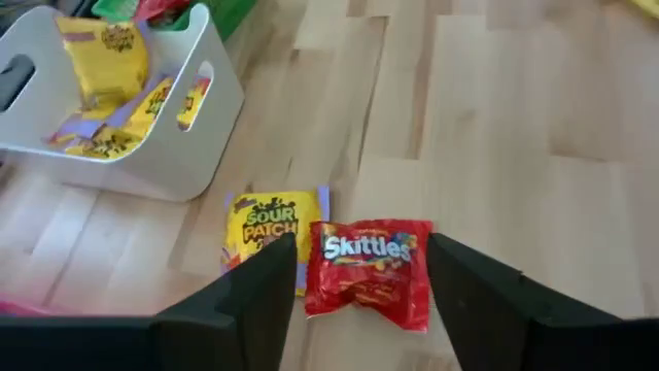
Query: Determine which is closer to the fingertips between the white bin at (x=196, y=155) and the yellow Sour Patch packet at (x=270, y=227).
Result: The yellow Sour Patch packet
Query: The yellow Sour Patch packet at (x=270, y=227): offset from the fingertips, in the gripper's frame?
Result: Left by 5.3 cm, then down by 4.8 cm, then forward by 11.0 cm
